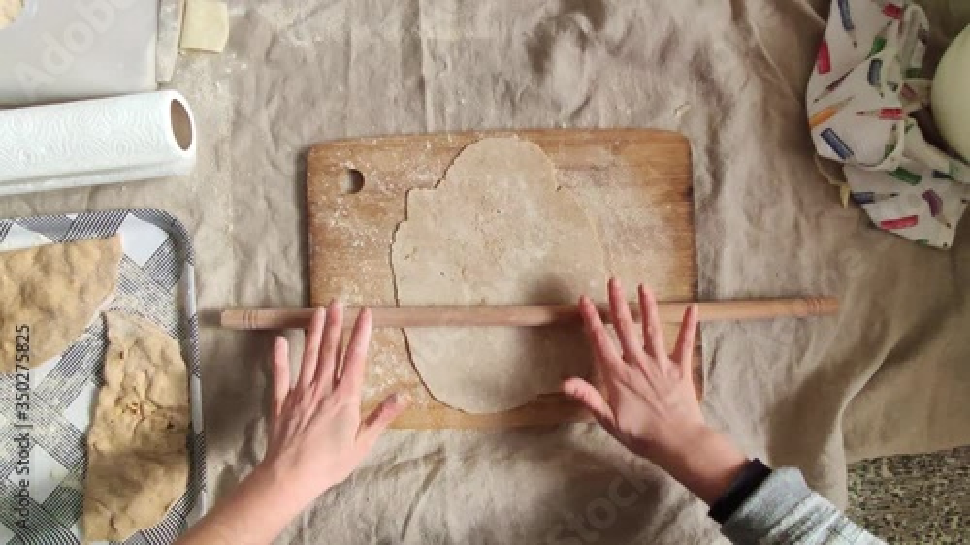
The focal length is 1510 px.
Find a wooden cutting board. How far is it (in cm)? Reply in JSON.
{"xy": [582, 161], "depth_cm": 125.6}
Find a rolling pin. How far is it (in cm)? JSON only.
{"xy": [518, 315], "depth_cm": 122.1}
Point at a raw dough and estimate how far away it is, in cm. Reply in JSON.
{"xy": [495, 266], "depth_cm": 124.3}
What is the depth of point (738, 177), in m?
1.264
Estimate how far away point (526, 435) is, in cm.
124.9
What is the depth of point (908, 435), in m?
1.270
